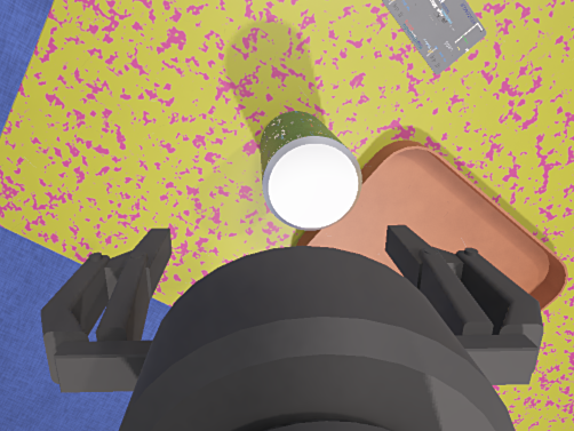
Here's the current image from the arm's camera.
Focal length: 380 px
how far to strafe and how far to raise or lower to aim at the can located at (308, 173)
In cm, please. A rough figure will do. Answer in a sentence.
Relative to where the gripper currently aims, the can located at (308, 173) lies 2 cm right and 1 cm up.
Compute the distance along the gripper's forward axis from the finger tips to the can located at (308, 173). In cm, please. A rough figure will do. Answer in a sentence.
Along the tool axis, the can located at (308, 173) sits beyond the tool tip by 8 cm.
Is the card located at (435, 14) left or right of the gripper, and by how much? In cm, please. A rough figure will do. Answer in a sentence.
Laterally, the card located at (435, 14) lies away from the gripper tips by 15 cm right.
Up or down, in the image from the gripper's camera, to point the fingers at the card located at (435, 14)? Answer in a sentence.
The gripper, to aim squarely at the card located at (435, 14), must move in the image up.
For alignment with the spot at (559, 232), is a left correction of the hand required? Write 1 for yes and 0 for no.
0
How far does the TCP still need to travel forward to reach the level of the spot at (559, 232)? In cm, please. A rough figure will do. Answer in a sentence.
The approach-axis offset between the TCP and the spot at (559, 232) is 20 cm.
